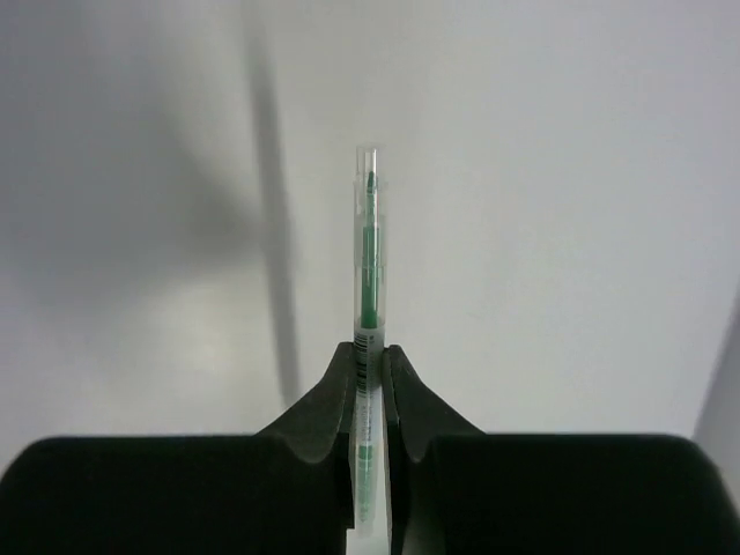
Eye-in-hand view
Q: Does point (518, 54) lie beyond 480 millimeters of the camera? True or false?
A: false
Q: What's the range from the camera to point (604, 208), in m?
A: approx. 0.289 meters
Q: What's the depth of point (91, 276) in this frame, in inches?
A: approx. 5.9 inches
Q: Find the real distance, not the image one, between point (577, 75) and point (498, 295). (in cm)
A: approx. 12.3 centimeters
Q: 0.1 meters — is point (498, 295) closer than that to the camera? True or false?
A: false
